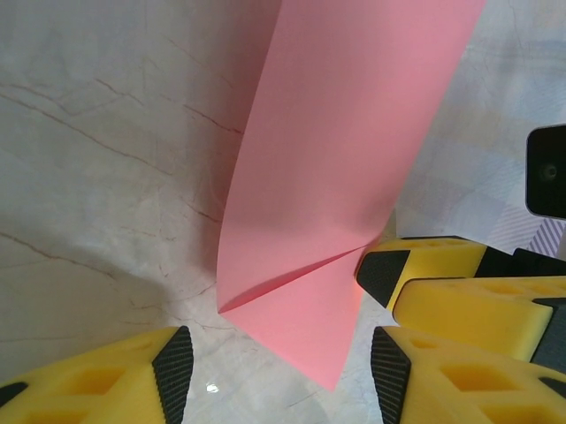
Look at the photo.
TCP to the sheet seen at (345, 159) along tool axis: 4.7 centimetres
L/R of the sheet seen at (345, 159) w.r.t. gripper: Right
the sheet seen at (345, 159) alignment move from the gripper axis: 2.2 centimetres right; 3.7 centimetres up
